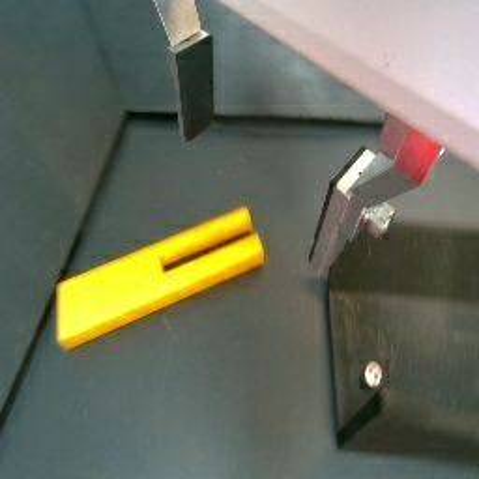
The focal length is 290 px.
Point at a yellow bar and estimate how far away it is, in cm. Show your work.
Position in the image: (90, 305)
Edge pixels: (59, 318), (250, 234)
Size in the image = sqrt((250 - 59)^2 + (318 - 234)^2) = 209 px
Actual size: about 14.9 cm
Depth = focal length * actual size / size in the image = 290 * 14.9 / 209 = 20.7 cm
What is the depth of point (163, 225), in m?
0.26
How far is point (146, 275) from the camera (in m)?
0.21
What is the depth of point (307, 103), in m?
0.30
